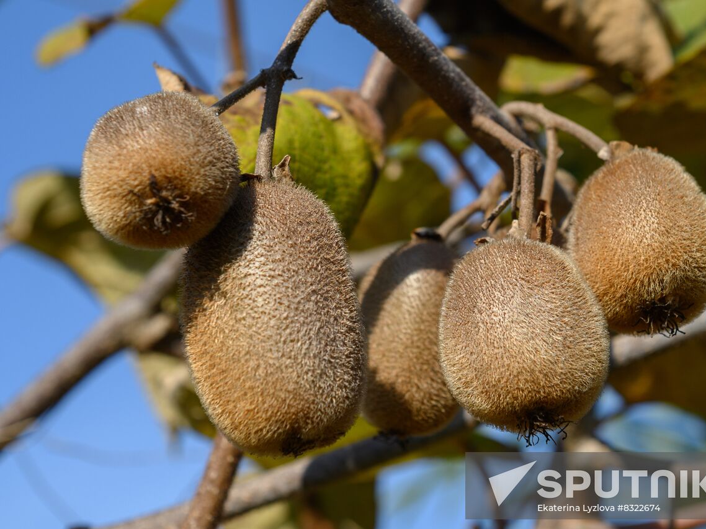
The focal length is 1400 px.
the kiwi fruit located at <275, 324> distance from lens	12 in
